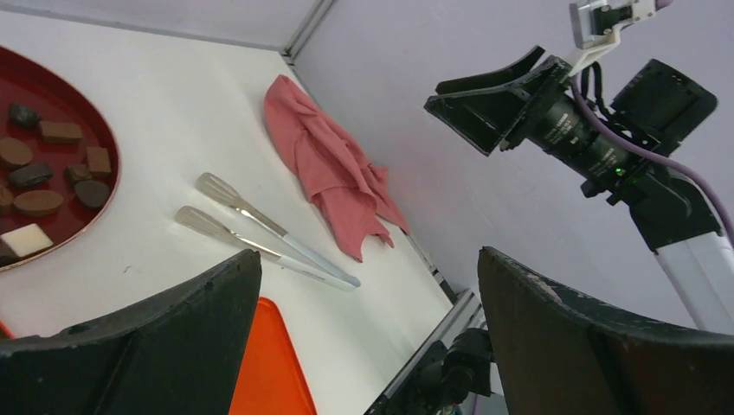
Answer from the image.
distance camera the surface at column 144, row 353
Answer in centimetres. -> It's 7.2 cm away.
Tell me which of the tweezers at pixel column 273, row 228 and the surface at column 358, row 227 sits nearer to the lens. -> Should be the tweezers at pixel column 273, row 228.
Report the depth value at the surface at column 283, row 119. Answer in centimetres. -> I'd say 67.8 cm.
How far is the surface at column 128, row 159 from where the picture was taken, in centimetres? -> The surface at column 128, row 159 sits about 48.3 cm away.
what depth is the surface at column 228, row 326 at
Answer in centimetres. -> Its depth is about 11.4 cm.
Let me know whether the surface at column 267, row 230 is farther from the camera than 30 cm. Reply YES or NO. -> YES
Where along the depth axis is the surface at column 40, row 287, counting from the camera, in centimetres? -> The surface at column 40, row 287 sits about 35.4 cm away.
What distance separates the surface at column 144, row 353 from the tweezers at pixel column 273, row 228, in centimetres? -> roughly 51.7 cm
